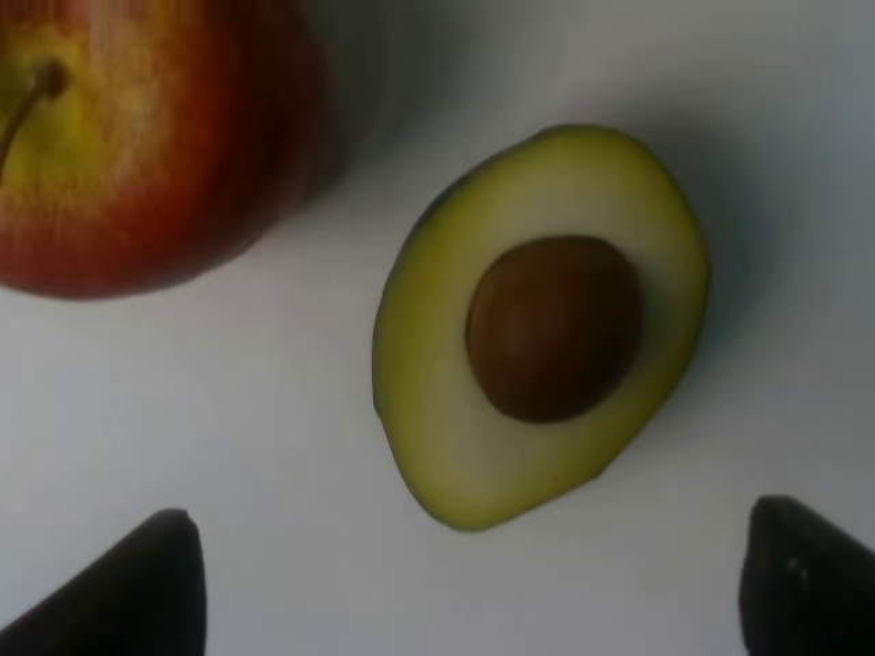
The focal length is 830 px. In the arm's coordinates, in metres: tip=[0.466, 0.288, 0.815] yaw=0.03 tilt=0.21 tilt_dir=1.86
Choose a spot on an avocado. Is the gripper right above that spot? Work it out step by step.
Avocado: pixel (547, 321)
Spot straight below the gripper: (474, 427)
Offset right in the image ≈ 0.014 m
Offset up in the image ≈ 0.026 m
Image right, in the arm's axes = (cos(yaw), sin(yaw)) = (cos(0.03), sin(0.03)) = (1.000, 0.030)
Image up, in the arm's axes = (-sin(yaw), cos(yaw)) = (-0.030, 1.000)
Move = offset right * image right + offset up * image up = 0.014 * (1.000, 0.030) + 0.026 * (-0.030, 1.000) = (0.013, 0.026) m
New position = tip + move = (0.466, 0.288) + (0.013, 0.026) = (0.479, 0.314) m
Distance to move = sqrt(0.013^2 + 0.026^2) = 0.029 m
Lined up (within 0.02 m)? 0.029 >= 0.02, so no
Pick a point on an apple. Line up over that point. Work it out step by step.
Apple: pixel (144, 135)
Spot straight below the gripper: (474, 427)
Offset right in the image ≈ -0.053 m
Offset up in the image ≈ 0.059 m
Image right, in the arm's axes = (cos(yaw), sin(yaw)) = (cos(0.03), sin(0.03)) = (1.000, 0.030)
Image up, in the arm's axes = (-sin(yaw), cos(yaw)) = (-0.030, 1.000)
Move = offset right * image right + offset up * image up = -0.053 * (1.000, 0.030) + 0.059 * (-0.030, 1.000) = (-0.055, 0.057) m
New position = tip + move = (0.466, 0.288) + (-0.055, 0.057) = (0.411, 0.345) m
Distance to move = sqrt((-0.055)^2 + 0.057^2) = 0.079 m
Lined up to begin with (within 0.02 m)? 0.079 >= 0.02, so no
